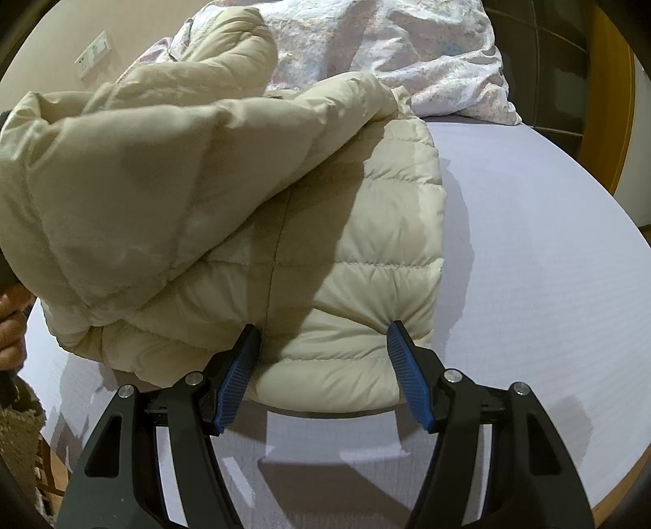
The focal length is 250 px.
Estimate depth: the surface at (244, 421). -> 10.5 cm
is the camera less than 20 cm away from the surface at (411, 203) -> Yes
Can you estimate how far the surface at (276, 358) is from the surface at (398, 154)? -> 12.6 cm
